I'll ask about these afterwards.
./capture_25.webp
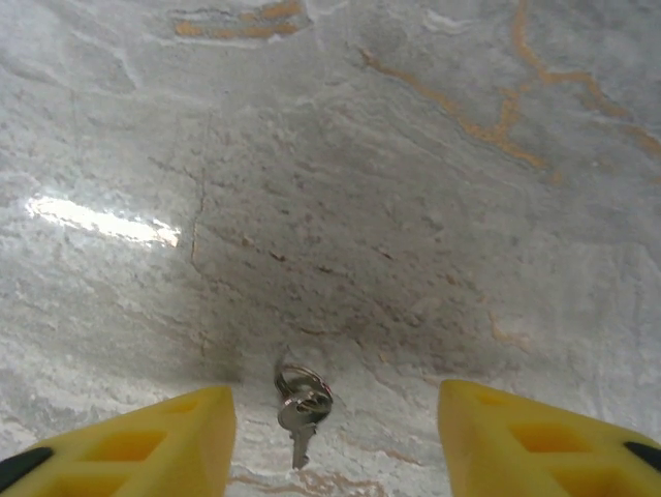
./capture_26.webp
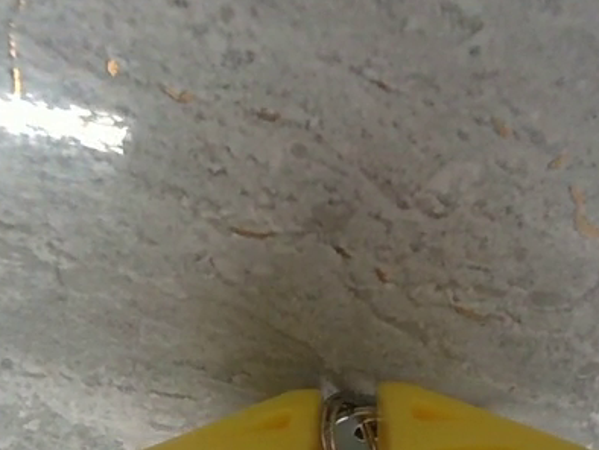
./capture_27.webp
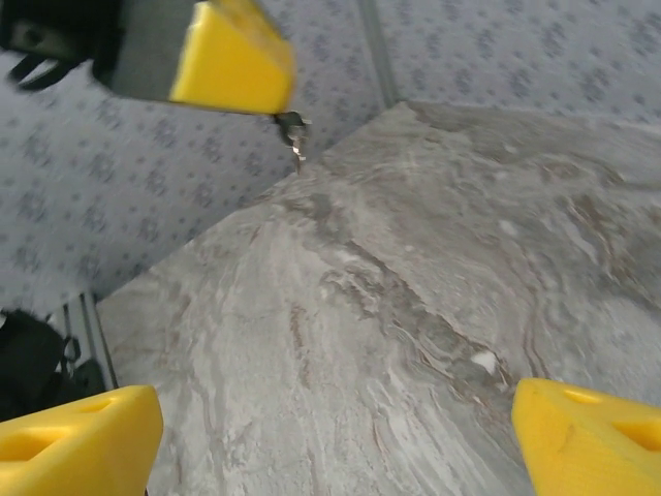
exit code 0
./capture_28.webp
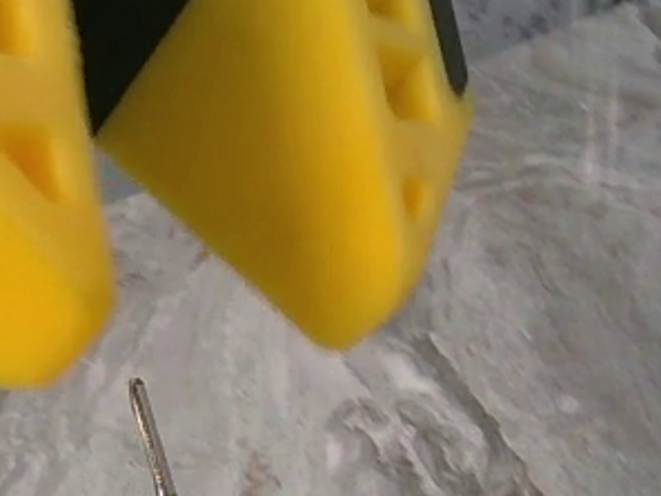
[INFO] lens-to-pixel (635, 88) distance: 67.1cm
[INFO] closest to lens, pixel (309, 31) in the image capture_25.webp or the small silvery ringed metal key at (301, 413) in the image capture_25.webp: pixel (309, 31) in the image capture_25.webp
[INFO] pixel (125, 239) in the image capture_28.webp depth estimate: 61.7cm
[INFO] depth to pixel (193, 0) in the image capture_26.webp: 6.4cm
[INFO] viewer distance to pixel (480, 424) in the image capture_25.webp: 7.0cm
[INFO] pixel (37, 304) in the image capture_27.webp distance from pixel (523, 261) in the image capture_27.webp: 70.8cm
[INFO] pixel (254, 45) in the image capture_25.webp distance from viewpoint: 7.1cm
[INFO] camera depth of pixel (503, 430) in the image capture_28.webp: 42.5cm
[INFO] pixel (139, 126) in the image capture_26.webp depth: 7.2cm
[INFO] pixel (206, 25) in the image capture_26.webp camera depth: 6.5cm
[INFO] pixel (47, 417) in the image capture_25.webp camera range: 10.5cm
